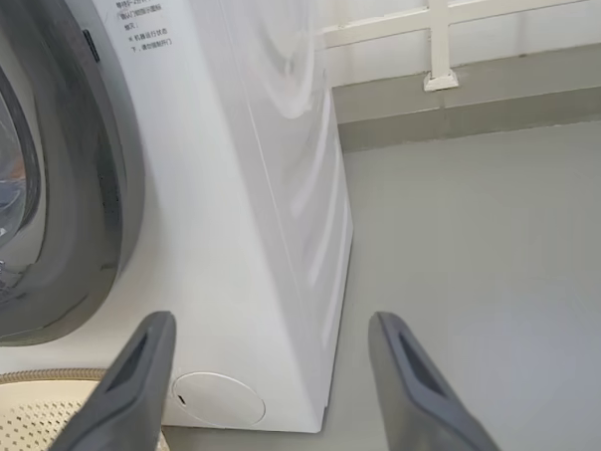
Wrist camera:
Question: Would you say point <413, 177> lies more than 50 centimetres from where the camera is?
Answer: Yep

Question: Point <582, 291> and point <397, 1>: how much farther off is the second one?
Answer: About 40.1 centimetres

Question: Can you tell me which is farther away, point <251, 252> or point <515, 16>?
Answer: Point <515, 16>

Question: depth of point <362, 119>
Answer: About 109.3 centimetres

